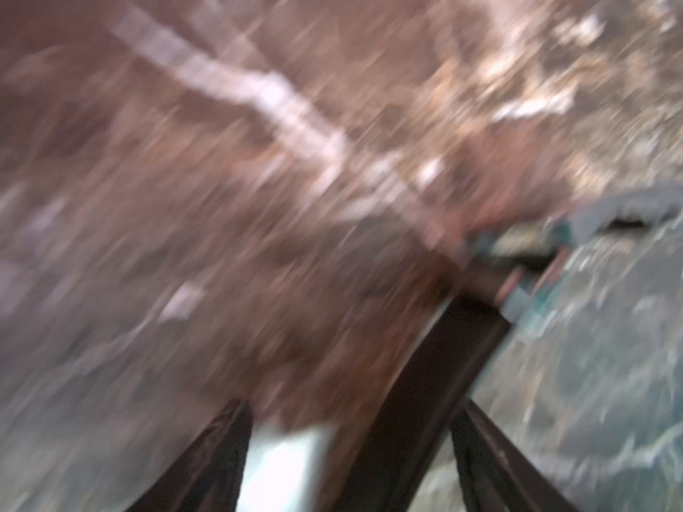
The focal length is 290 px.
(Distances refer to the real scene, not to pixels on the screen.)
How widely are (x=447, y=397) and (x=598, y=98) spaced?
152mm

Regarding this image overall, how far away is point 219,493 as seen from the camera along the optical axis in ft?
0.269

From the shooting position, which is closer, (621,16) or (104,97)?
(104,97)

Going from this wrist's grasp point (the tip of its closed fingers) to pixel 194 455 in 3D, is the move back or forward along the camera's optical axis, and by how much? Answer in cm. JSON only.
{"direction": "back", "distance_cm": 2.5}

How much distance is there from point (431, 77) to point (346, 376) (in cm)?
11.5

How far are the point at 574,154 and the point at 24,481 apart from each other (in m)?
0.231

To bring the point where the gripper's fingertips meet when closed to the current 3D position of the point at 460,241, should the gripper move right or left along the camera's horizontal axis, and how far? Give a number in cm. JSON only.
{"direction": "right", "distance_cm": 4.6}

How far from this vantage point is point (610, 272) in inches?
5.39

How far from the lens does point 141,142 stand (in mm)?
91

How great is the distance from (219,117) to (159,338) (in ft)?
0.230

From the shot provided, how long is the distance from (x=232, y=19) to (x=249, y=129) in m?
0.034

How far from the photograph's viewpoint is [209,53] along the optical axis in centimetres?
9.5

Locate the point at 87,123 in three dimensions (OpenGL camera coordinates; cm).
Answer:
(-7.6, 3.7, -8.8)

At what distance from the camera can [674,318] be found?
148mm

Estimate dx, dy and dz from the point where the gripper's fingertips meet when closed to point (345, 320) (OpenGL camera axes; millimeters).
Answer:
(-1, 26, -11)

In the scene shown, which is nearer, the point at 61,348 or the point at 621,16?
the point at 61,348

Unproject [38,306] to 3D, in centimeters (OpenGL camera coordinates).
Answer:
(-8.8, -1.4, -8.7)

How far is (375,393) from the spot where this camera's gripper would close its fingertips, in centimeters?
1.8

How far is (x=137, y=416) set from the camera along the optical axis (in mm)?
93

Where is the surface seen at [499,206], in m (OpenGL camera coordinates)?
(0.068, 0.020, -0.121)

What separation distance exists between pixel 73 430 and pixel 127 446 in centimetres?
1.5

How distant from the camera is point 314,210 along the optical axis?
0.340 ft

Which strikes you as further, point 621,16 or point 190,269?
point 621,16

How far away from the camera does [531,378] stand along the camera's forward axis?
127 millimetres

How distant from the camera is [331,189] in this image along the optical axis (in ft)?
0.344
